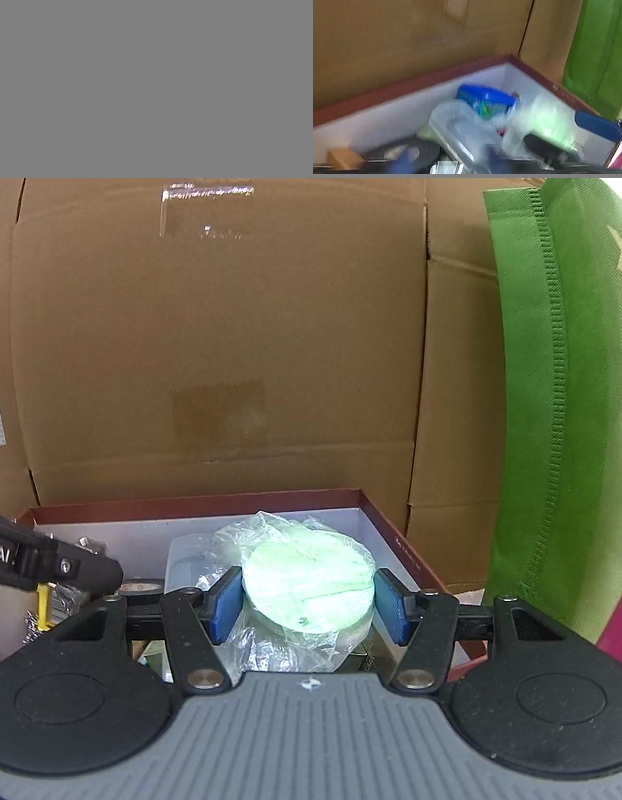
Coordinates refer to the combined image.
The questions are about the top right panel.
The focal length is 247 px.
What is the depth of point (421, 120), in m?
0.262
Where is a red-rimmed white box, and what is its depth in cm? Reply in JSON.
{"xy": [393, 88], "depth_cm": 22.7}
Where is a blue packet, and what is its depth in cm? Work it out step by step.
Location: (487, 99)
Endpoints: (457, 91), (508, 111)
Apparent span = √((508 - 457)² + (111 - 91)²) = 55 px
Actual span ≈ 5.9 cm
Depth = focal length · actual span / apparent span = 247 · 5.9 / 55 = 26.5 cm
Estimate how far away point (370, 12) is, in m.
0.179
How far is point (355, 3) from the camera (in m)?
0.167
